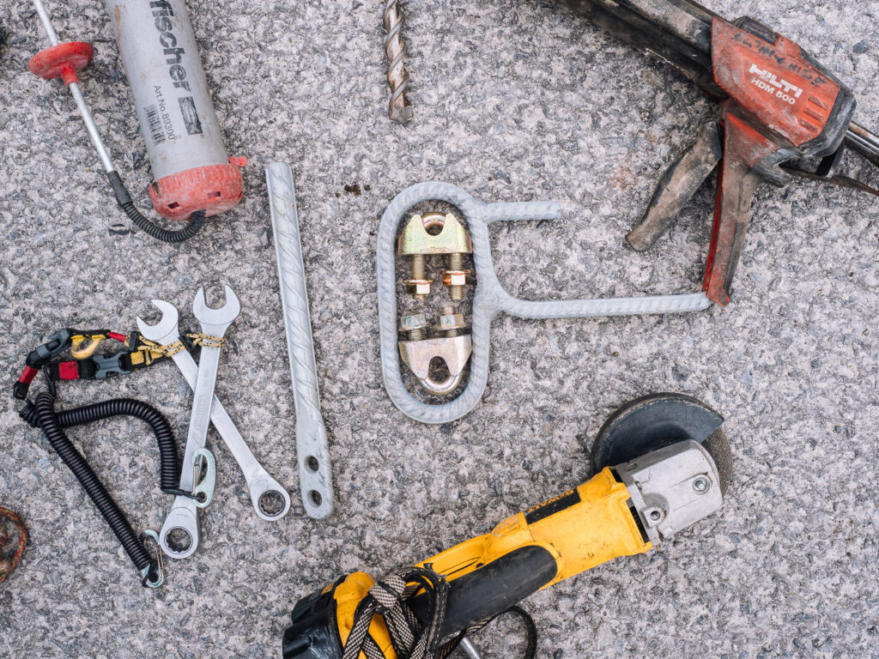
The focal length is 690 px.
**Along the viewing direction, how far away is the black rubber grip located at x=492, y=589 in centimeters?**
About 55.8 cm.

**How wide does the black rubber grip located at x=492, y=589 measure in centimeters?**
Just about 3.9 cm.

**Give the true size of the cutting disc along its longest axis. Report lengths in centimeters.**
11.3 cm, roughly.

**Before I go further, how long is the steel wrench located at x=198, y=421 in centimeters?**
24.9 cm.

